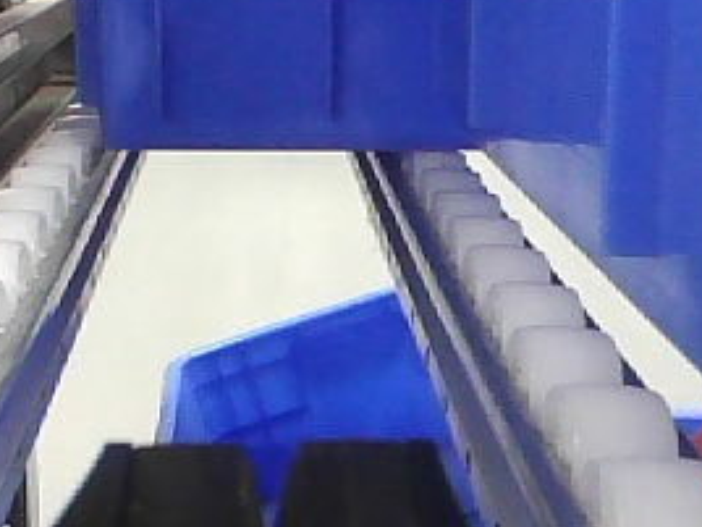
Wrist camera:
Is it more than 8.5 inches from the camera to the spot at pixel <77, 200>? Yep
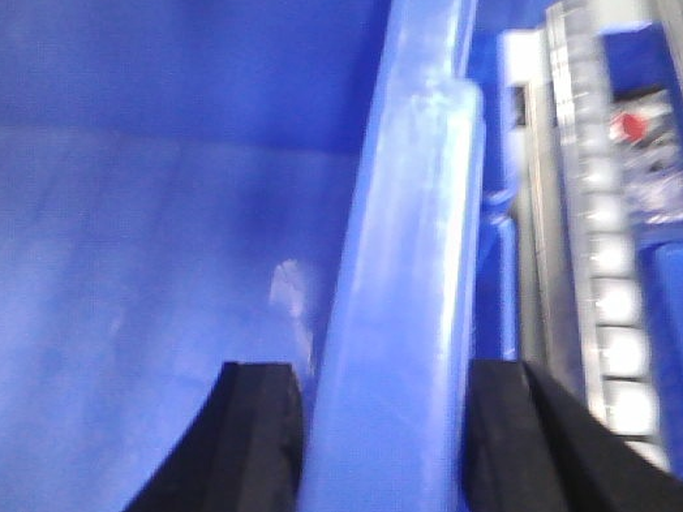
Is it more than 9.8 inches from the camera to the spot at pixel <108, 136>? Yep
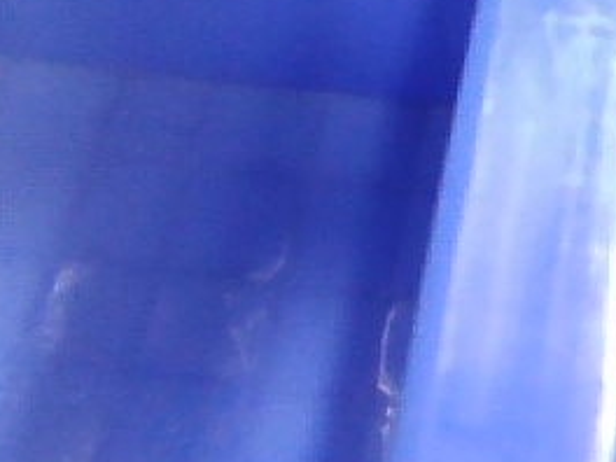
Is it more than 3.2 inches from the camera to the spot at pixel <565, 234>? Yep
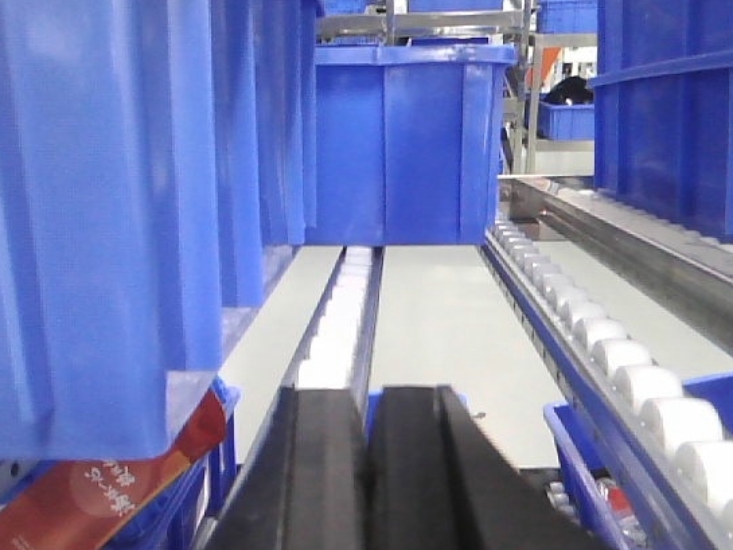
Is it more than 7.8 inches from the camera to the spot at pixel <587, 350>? Yep
